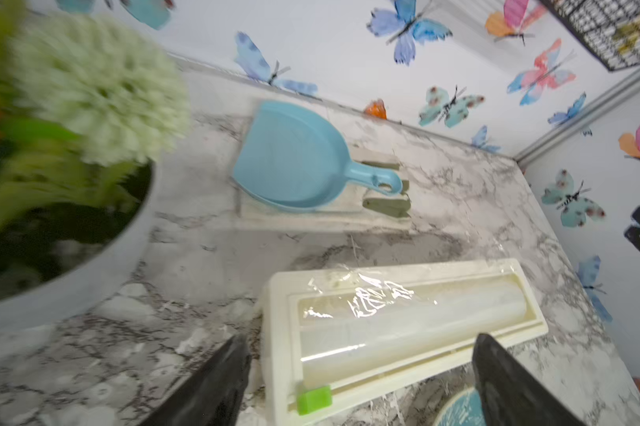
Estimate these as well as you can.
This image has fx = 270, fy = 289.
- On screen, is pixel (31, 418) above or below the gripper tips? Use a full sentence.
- Pixel (31, 418) appears below the gripper tips in the photo.
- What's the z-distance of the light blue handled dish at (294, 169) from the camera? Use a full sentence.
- From where the picture was taken, the light blue handled dish is about 338 mm away.
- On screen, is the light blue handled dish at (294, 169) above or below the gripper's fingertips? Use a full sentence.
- The light blue handled dish at (294, 169) appears above the gripper's fingertips in the picture.
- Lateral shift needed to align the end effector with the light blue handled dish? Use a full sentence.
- To line the gripper up with the light blue handled dish, it needs to move 79 mm to the left.
